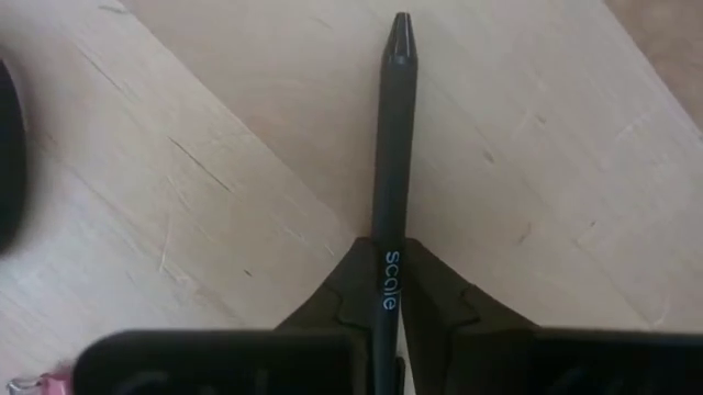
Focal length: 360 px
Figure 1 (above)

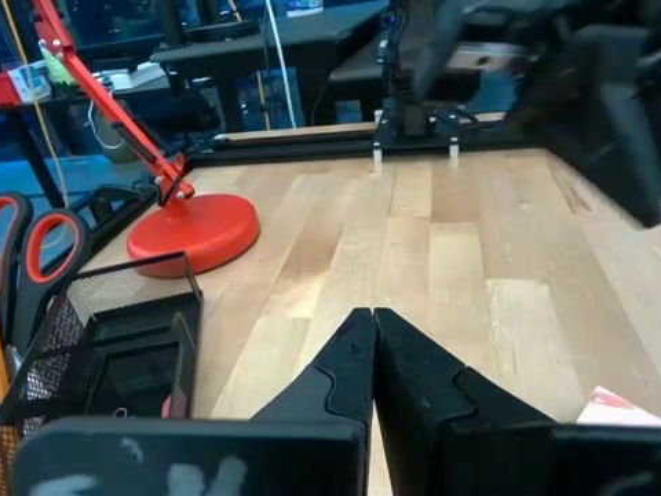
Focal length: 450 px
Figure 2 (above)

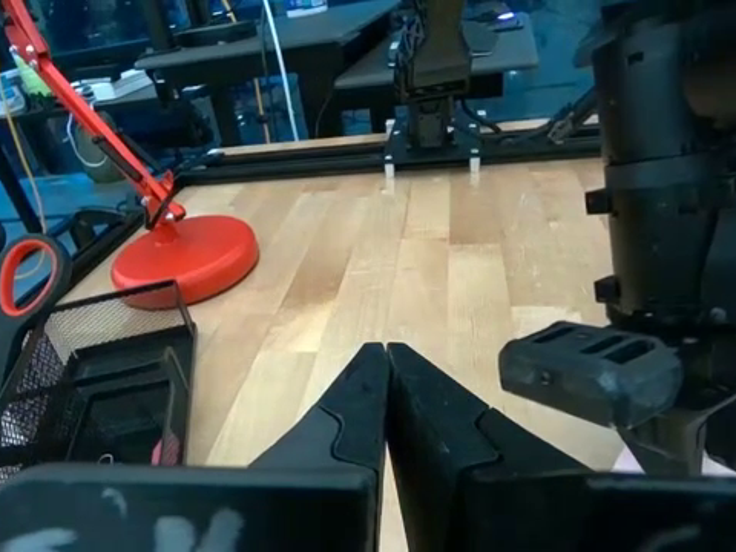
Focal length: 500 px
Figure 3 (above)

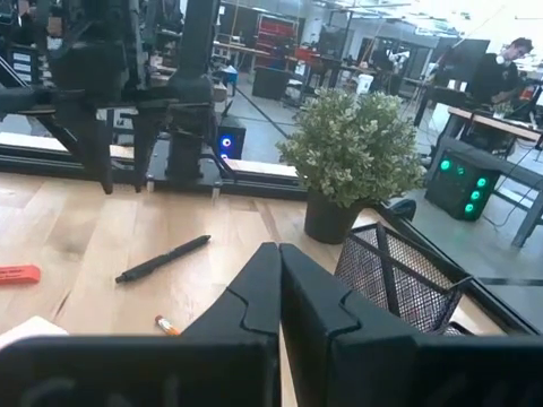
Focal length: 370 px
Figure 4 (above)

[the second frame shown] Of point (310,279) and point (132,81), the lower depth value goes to point (310,279).
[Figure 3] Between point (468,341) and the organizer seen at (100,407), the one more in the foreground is the organizer seen at (100,407).
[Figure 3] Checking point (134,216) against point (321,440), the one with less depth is point (321,440).
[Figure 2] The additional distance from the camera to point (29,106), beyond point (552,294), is 1.74 metres.
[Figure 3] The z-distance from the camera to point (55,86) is 0.47 metres.
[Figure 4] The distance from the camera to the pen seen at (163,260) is 0.41 metres.
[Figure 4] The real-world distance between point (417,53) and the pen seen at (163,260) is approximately 4.37 metres.
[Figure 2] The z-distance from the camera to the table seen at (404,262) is 0.43 metres.
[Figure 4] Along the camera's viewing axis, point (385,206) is 0.68 metres out.
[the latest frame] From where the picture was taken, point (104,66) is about 0.26 metres away.
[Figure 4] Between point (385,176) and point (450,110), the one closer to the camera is point (385,176).
